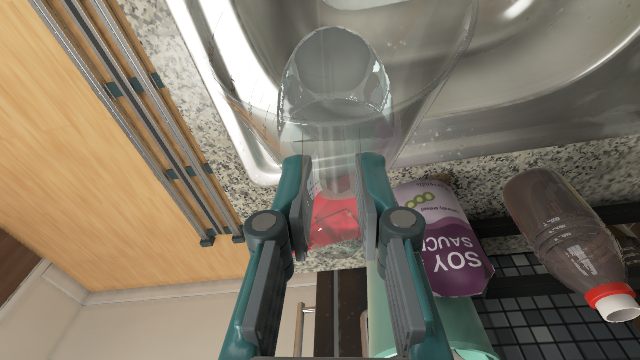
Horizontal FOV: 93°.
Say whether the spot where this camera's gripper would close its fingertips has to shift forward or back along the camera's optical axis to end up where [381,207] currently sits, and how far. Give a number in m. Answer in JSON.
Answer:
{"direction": "back", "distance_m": 0.026}

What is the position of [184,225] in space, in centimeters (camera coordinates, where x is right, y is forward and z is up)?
(-78.2, 175.9, -26.2)

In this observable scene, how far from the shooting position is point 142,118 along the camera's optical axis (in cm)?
127.4

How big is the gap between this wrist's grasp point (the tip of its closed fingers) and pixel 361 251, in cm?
34.1

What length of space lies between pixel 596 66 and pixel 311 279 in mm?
1881

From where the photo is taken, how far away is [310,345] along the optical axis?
5.512 ft

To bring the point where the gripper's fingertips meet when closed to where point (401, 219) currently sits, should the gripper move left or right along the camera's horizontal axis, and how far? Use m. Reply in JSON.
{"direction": "right", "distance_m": 0.020}

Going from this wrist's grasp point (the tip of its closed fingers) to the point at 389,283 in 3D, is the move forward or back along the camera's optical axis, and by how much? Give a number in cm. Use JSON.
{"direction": "back", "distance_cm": 3.9}

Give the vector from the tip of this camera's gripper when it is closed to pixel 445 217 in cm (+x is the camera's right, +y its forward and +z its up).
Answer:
(12.5, 18.2, -3.3)

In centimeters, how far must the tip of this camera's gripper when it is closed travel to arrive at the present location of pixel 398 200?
23.2

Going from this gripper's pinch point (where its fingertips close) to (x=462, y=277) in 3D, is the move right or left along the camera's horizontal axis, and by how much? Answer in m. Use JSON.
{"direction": "right", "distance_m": 0.125}

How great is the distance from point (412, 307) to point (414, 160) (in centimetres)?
28.3

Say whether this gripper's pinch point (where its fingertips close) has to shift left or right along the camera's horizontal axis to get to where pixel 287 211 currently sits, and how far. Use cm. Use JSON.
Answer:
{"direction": "left", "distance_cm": 1.8}

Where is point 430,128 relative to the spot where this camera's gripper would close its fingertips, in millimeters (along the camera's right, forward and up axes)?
(110, 184, 60)

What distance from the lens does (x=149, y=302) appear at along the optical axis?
2126 millimetres

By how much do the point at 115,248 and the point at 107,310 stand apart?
0.576 m

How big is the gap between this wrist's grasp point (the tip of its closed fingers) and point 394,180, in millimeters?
242

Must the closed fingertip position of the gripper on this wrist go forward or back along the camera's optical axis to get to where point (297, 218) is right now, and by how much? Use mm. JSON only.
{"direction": "back", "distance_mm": 29}

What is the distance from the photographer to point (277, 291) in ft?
0.318

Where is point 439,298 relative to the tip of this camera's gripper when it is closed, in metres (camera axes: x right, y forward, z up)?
(0.111, 0.164, -0.111)
